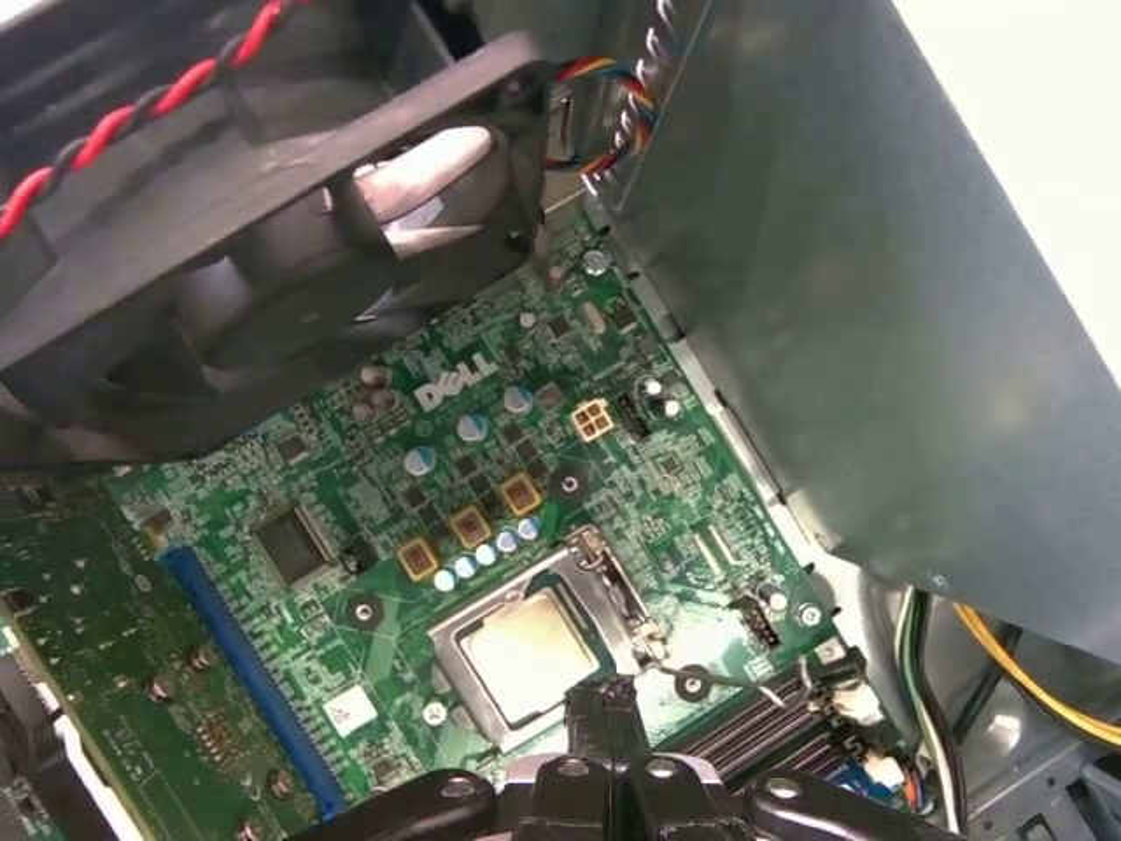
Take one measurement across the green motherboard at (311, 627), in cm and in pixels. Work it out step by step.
True span ≈ 18.1 cm
Endpoints: (88, 738), (717, 428)
Span in the image = √((717 - 88)² + (738 - 428)²) = 701 px
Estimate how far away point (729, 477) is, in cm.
22.4
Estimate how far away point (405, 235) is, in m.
0.15
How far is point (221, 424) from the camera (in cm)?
15.4
